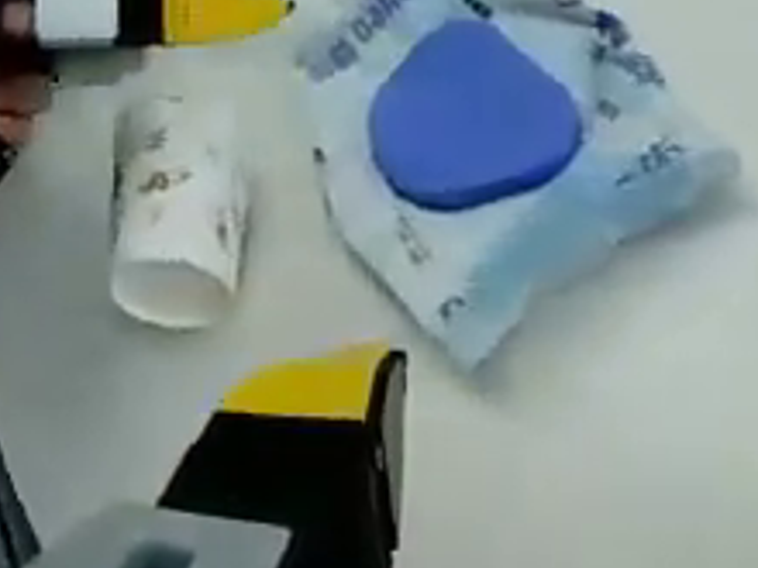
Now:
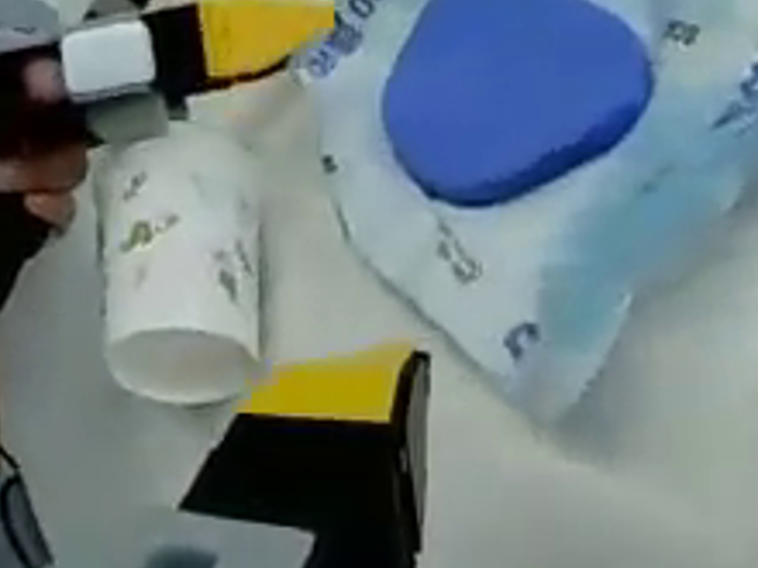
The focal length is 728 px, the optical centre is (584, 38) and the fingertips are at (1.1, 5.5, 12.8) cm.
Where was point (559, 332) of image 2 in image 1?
[480, 308]
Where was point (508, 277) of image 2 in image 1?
[449, 264]
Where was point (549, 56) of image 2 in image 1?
[505, 105]
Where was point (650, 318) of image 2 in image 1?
[545, 309]
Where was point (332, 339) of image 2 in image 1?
[307, 298]
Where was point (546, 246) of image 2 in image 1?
[480, 247]
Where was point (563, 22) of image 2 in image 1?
[520, 80]
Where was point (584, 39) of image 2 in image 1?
[534, 98]
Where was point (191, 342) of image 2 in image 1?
[184, 275]
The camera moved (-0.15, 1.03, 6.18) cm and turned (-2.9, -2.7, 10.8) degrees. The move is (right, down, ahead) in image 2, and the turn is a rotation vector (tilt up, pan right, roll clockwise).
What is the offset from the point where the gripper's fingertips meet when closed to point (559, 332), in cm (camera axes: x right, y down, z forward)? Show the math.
In image 1: (480, 308)
Lens distortion: too large to triangulate
Depth by eye ~ 13.3 cm
Right of the camera ~ -0.5 cm
Down from the camera ~ 5.7 cm
From the fingertips = (right, down, depth) - fingertips = (-0.5, 5.7, 13.3) - (1.1, 5.5, 12.8) = (-1.6, 0.2, 0.5) cm
Would closing now pinch that exact spot? maybe
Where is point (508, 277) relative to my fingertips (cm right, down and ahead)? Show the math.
In image 1: (449, 264)
Lens distortion: too large to triangulate
Depth by eye ~ 16.1 cm
Right of the camera ~ -1.8 cm
Down from the camera ~ 5.5 cm
From the fingertips = (right, down, depth) - fingertips = (-1.8, 5.5, 16.1) - (1.1, 5.5, 12.8) = (-2.9, 0.0, 3.3) cm
Would closing now pinch that exact spot? no
